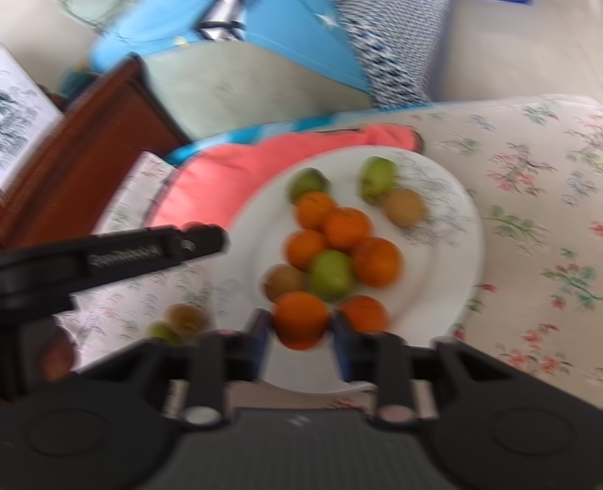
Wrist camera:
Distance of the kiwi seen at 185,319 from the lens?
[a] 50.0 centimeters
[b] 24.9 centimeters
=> b
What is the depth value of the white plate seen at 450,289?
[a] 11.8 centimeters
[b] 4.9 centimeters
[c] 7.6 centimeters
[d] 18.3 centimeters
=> d
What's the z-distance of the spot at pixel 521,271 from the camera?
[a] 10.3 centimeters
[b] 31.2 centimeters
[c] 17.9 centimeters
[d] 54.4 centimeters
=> c
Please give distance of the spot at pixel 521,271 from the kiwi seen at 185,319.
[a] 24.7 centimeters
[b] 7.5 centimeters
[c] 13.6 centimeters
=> a
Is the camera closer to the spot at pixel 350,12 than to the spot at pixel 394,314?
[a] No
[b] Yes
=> a
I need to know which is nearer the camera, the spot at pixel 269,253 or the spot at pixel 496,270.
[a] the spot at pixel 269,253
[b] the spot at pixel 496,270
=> b
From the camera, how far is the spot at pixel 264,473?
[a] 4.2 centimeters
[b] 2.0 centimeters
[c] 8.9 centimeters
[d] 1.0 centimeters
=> a
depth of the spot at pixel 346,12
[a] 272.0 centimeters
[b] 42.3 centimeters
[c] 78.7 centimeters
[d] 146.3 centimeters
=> b
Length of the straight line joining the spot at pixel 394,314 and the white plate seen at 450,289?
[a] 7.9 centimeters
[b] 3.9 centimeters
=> b
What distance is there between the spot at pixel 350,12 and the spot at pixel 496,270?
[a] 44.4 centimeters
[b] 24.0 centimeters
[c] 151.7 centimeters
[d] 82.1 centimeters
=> a
